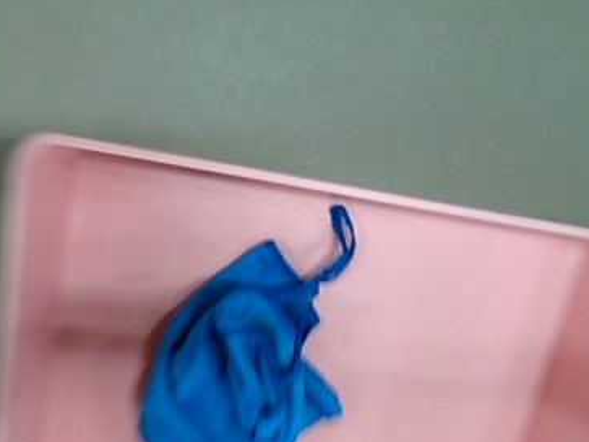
distance camera to the surface at 49,366:
33 centimeters
measured distance the surface at 288,104 to the surface at 49,366:
19 centimeters
sensor-to-surface at 370,52 distance:
34 centimeters
the surface at 370,52 ↔ the surface at 297,83 distance:
4 centimeters
the surface at 437,43 camera range:
35 centimeters
straight-line distance the surface at 163,216 to the surface at 437,43:
17 centimeters
